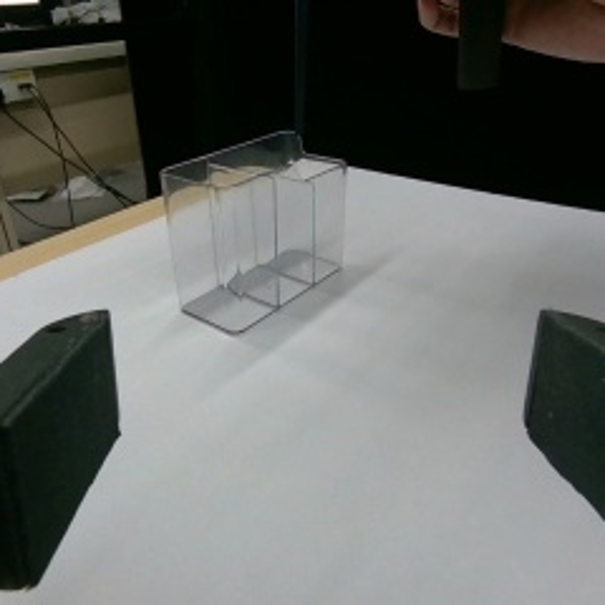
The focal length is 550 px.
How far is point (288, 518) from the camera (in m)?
0.241
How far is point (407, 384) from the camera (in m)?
0.319
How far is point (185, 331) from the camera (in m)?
0.372
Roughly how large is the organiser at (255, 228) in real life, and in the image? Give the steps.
True size ~ 12.8 cm
Opposite edges: (248, 141), (274, 313)
Size in pixels = sqrt((274 - 248)**2 + (313 - 141)**2) = 174 px
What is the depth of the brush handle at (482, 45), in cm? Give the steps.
True size ~ 2.2 cm
Opposite edges: (460, 44), (500, 46)
Size in pixels = sqrt((500 - 460)**2 + (46 - 44)**2) = 40 px
Depth = focal length * true size / size in pixels = 550 * 2.2 / 40 = 30.2 cm
